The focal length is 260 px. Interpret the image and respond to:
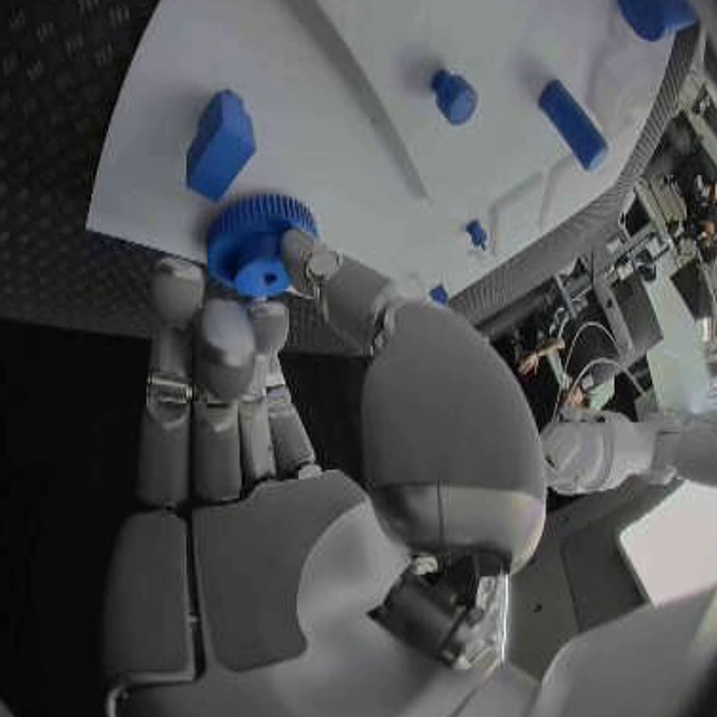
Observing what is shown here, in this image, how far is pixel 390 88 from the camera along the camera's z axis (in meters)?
0.07

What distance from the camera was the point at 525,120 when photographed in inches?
3.86

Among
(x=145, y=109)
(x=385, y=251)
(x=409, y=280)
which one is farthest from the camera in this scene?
(x=409, y=280)

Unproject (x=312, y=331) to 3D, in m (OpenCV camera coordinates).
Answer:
(-0.051, -0.024, 0.286)

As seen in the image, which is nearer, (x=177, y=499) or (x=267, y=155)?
(x=177, y=499)

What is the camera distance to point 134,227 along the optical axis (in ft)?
0.27

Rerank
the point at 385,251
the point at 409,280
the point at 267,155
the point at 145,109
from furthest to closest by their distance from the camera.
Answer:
the point at 409,280 > the point at 385,251 > the point at 267,155 > the point at 145,109

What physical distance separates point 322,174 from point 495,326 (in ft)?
5.34

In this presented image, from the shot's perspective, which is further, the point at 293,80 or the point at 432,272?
the point at 432,272

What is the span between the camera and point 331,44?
58mm

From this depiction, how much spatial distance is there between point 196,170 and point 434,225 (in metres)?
0.17

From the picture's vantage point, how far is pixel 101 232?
0.238 feet

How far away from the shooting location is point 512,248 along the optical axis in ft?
0.95

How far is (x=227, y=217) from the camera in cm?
9.9

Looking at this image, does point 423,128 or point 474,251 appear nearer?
point 423,128

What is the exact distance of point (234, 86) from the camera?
57 millimetres

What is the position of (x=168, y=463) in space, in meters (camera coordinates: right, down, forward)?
(-0.059, 0.029, 0.065)

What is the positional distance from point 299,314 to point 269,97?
17.3cm

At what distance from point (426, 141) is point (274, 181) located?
70 millimetres

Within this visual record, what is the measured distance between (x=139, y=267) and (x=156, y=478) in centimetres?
10.1

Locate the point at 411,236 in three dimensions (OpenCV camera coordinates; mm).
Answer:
(42, -73, 185)

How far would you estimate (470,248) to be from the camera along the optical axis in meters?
0.24

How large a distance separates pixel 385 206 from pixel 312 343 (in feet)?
0.66
